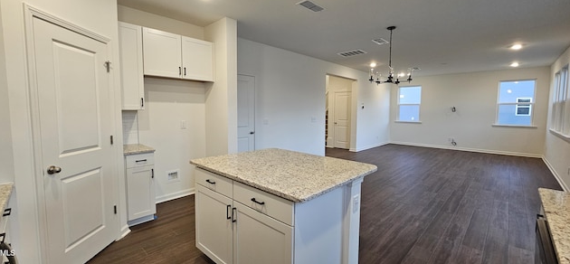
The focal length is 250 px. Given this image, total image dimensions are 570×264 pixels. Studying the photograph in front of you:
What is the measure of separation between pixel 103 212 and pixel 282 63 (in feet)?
12.9

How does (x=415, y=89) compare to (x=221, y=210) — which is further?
(x=415, y=89)

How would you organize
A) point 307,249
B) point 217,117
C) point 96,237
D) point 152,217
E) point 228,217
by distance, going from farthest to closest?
point 217,117
point 152,217
point 96,237
point 228,217
point 307,249

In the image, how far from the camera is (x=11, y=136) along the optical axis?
1.66 metres

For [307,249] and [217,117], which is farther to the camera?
[217,117]

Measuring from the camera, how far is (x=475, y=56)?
5655mm

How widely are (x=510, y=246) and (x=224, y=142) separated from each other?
3.46 m

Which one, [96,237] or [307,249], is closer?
[307,249]

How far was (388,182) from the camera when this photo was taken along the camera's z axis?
468 cm

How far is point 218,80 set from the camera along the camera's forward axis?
144 inches

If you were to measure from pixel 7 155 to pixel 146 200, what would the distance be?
1489 millimetres

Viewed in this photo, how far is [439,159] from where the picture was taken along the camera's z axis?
22.1 ft

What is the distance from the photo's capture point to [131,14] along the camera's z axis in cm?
317

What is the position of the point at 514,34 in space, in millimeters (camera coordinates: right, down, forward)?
(3669, -1558, 4044)

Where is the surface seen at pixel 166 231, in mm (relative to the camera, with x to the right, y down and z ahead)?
(-1314, 1093, 2782)

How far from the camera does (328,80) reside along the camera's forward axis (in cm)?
886

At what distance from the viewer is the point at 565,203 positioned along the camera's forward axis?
122 centimetres

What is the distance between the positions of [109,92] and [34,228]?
1234 mm

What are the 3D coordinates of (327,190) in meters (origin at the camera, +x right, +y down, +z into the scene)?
(0.26, 0.35, 1.53)

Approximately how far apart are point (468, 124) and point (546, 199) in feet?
26.9

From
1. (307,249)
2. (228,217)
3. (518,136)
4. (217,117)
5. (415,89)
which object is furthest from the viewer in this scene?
(415,89)

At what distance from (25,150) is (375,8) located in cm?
361

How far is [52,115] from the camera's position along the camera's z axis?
1.91 meters
